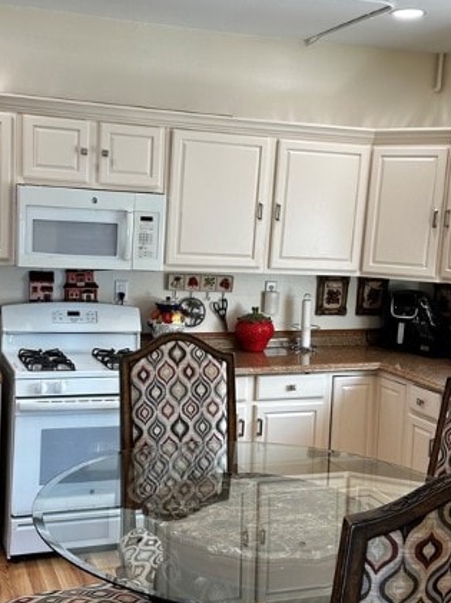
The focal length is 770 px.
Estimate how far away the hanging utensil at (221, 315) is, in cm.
421.5
